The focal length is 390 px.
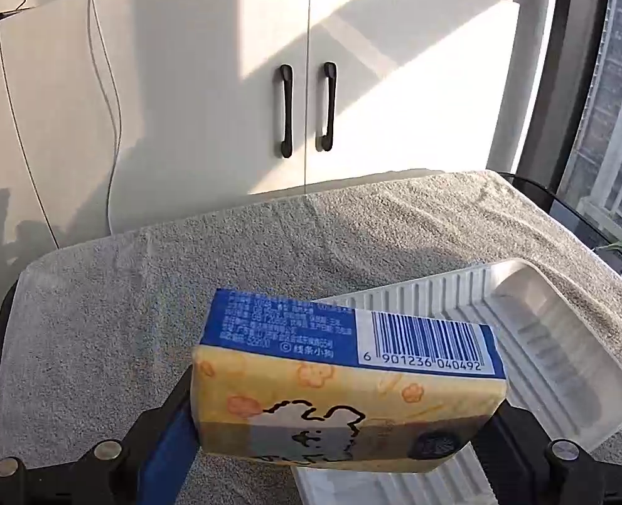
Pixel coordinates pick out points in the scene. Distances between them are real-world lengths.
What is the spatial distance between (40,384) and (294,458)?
284 mm

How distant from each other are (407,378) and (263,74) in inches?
17.98

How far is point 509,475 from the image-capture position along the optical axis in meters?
0.066

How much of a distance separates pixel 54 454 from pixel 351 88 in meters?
0.536

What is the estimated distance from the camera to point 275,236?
41.7cm

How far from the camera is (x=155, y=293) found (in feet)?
1.128

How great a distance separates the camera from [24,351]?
28.0 cm

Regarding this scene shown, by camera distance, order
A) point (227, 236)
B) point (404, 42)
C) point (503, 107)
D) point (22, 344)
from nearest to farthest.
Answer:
point (22, 344) → point (227, 236) → point (404, 42) → point (503, 107)

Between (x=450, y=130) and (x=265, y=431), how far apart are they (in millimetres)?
634

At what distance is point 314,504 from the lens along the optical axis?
7.05 inches

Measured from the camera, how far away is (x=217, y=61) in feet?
1.372

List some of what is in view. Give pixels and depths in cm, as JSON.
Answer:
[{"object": "grey towel", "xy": [275, 258], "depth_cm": 38.7}, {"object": "white ribbed foam tray", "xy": [545, 334], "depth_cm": 30.1}, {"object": "soft tissue pack", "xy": [344, 377], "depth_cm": 7.7}]

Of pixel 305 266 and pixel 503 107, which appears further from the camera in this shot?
pixel 503 107

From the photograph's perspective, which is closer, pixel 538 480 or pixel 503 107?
pixel 538 480

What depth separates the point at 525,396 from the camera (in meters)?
0.258

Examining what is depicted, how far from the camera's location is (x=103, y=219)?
0.476m

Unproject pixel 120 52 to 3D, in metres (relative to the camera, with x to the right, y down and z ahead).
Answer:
(-0.221, -0.231, 0.364)

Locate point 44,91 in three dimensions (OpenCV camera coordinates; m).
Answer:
(-0.314, -0.191, 0.347)
